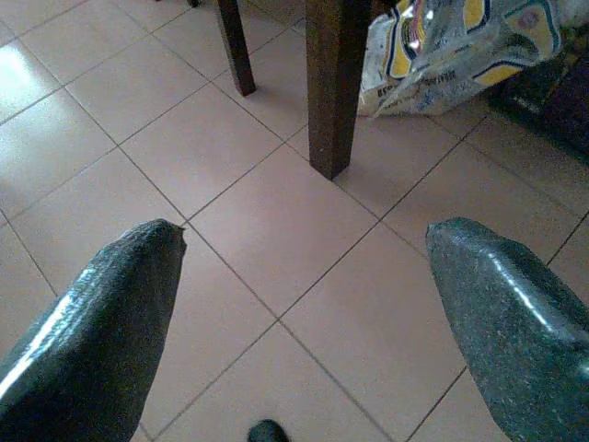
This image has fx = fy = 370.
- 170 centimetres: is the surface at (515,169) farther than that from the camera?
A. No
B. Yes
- A.
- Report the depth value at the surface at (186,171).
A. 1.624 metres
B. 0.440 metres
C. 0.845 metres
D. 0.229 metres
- C.
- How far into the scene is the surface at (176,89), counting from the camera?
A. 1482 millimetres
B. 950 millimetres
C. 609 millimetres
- B.
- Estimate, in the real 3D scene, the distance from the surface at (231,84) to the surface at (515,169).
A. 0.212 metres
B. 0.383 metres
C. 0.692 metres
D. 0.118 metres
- C.
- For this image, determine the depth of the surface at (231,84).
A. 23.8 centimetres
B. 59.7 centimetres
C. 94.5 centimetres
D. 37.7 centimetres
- C.
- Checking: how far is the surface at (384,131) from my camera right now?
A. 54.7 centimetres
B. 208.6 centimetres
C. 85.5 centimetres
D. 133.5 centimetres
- C.
